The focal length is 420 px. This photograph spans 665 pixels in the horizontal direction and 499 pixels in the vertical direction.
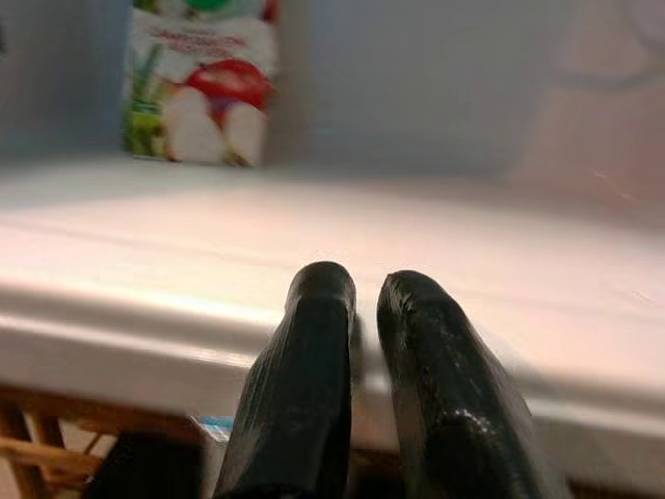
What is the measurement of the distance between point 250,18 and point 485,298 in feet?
0.570

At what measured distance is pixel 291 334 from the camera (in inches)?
2.68

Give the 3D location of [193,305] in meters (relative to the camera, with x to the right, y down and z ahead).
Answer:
(-0.036, 0.016, 0.109)

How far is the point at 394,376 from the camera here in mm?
80

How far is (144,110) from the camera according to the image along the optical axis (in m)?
0.214

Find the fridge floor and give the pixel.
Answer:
(343,251)

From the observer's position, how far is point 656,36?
0.230 meters

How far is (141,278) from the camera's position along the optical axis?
0.115 metres

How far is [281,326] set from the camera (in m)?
0.074

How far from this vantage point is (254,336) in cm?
10.7

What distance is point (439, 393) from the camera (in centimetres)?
6.0

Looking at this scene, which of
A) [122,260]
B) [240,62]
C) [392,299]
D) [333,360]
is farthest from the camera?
[240,62]

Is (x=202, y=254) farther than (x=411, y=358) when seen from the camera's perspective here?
Yes

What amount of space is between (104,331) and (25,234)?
2.03 inches

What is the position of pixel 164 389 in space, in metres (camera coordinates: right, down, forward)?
(-0.046, 0.039, 0.115)

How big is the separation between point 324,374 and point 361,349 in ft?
0.119

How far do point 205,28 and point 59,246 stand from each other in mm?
131

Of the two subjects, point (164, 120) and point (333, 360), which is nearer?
point (333, 360)
